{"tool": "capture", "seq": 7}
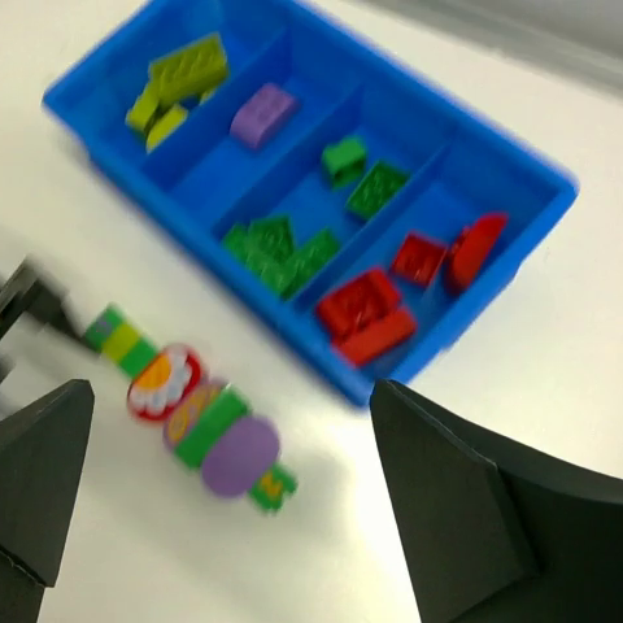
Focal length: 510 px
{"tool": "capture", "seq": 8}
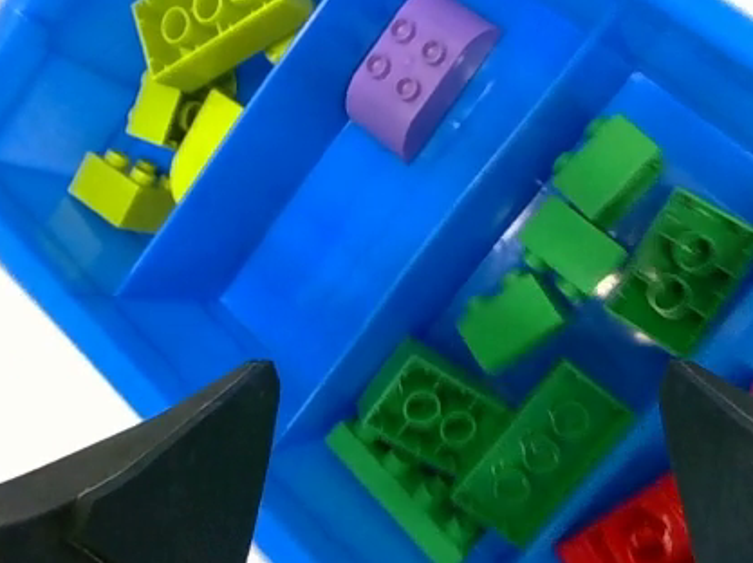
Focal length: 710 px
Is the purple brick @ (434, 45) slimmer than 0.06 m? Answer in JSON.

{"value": true}

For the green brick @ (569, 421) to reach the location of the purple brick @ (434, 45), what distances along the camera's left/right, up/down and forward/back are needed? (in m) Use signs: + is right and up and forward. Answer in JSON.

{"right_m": -0.047, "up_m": 0.134, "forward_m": 0.015}

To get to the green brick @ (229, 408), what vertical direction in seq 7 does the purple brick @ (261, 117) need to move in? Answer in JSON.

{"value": "down"}

